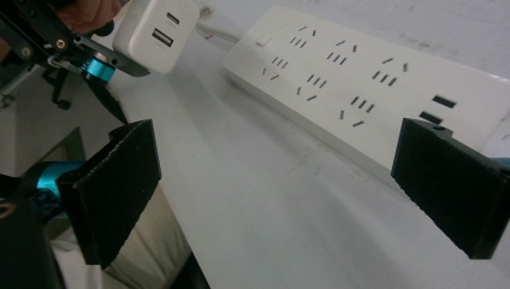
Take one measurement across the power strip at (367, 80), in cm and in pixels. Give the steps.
Actual span ≈ 9.3 cm
Opposite edges: (343, 153), (381, 40)
Span in pixels = √((381 - 343)² + (153 - 40)²) = 119 px
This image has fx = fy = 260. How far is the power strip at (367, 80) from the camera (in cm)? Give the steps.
Distance = focal length · actual span / span in pixels = 260 · 9.3 / 119 = 20.3 cm
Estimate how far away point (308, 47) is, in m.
0.227
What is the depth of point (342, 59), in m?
0.208
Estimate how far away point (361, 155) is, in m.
0.177
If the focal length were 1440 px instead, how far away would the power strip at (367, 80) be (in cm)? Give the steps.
Distance = focal length · actual span / span in pixels = 1440 · 9.3 / 119 = 112.5 cm
